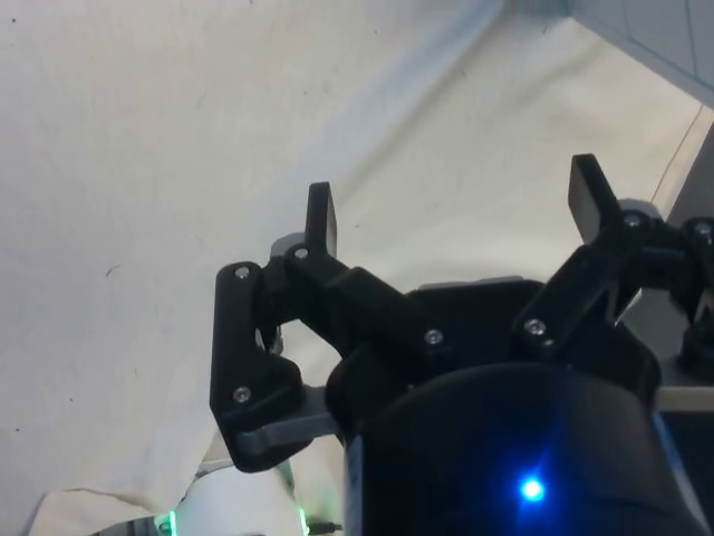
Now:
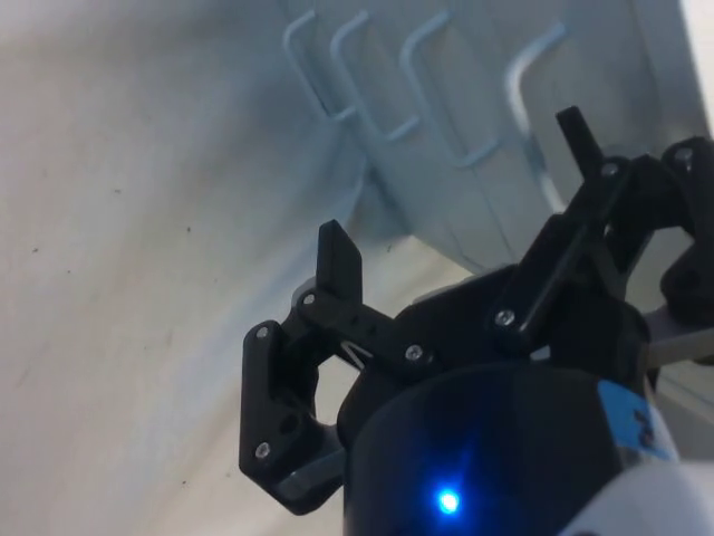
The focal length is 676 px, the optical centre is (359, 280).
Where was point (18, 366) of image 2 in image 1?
[196, 89]
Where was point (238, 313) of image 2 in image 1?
[390, 72]
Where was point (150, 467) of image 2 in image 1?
[292, 205]
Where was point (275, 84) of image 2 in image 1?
out of view
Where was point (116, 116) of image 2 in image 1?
out of view
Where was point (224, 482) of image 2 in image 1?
[351, 233]
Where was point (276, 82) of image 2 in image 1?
out of view
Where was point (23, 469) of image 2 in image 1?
[190, 185]
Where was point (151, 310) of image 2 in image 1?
[314, 56]
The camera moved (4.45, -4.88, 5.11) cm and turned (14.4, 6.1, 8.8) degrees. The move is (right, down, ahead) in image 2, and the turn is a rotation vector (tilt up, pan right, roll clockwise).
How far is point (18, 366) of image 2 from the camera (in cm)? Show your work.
Same point in image 1: (196, 89)
Lens distortion: small
With the camera's turn undone = (196, 89) rotated by (-14.4, -6.1, -8.8) degrees = (110, 292)
Disparity in x = 110 − 18 = 92 px
Pixels from centre = 110 − 359 = -249 px
Depth = (focal length × move right − pixels from centre × move ahead) / disparity = (676 × 4.45 − (-249) × 5.11) / 92 = (3008.2 − (-1272.39)) / 92 = 4280.59 / 92 = 46.5 cm
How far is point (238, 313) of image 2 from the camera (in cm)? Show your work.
Same point in image 1: (390, 72)
Lens distortion: small
With the camera's turn undone = (390, 72) rotated by (-14.4, -6.1, -8.8) degrees = (300, 251)
Disparity in x = 300 − 238 = 62 px
Pixels from centre = 300 − 359 = -59 px
Depth = (focal length × move right − pixels from centre × move ahead) / disparity = (676 × 4.45 − (-59) × 5.11) / 62 = (3008.2 − (-301.49)) / 62 = 3309.69 / 62 = 53.4 cm
